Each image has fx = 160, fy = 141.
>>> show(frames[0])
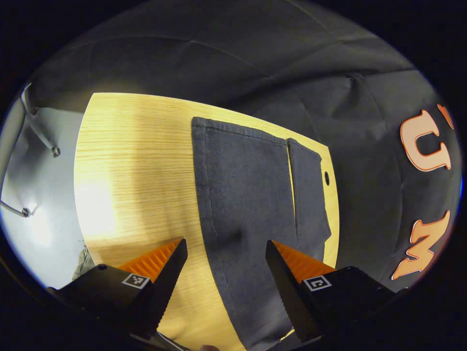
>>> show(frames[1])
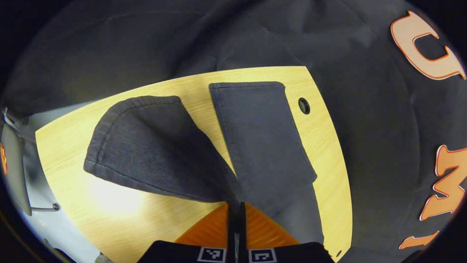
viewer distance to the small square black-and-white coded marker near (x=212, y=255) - 5.8 cm.
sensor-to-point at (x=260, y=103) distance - 36.5 cm.
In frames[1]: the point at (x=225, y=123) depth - 30.7 cm.
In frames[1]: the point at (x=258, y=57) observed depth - 69.3 cm.
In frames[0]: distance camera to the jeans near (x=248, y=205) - 22.1 cm.
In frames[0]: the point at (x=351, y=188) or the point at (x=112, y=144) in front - The point at (x=112, y=144).
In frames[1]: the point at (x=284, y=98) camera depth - 41.5 cm.
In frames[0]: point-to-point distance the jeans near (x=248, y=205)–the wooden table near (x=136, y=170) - 15.7 cm.
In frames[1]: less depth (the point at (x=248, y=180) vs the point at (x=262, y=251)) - The point at (x=262, y=251).
